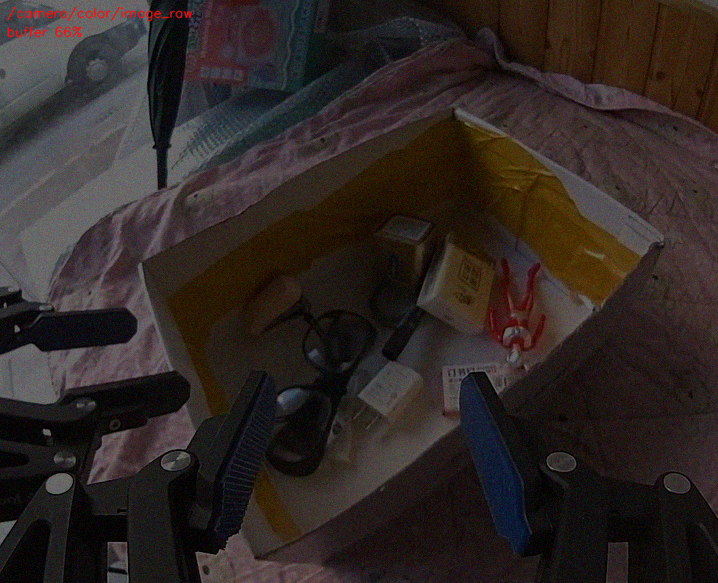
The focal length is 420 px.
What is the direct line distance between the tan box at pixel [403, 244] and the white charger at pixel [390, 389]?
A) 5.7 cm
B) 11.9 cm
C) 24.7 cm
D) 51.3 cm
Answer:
B)
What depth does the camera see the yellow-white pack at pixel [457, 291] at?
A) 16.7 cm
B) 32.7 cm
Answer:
B)
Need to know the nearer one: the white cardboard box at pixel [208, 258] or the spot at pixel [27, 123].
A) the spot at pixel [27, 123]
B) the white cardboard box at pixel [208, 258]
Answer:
B)
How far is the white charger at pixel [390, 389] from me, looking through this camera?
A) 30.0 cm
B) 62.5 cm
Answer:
A)
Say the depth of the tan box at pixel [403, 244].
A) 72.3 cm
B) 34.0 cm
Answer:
B)
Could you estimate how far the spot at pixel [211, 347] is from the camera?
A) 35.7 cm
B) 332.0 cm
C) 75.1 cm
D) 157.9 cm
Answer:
A)
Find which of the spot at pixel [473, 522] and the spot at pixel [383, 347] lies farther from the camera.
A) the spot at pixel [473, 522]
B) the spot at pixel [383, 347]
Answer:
B)
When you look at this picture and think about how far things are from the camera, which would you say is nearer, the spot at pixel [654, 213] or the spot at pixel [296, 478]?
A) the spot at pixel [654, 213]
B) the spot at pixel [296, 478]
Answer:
B)
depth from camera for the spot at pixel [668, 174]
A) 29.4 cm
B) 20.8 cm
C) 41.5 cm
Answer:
C)
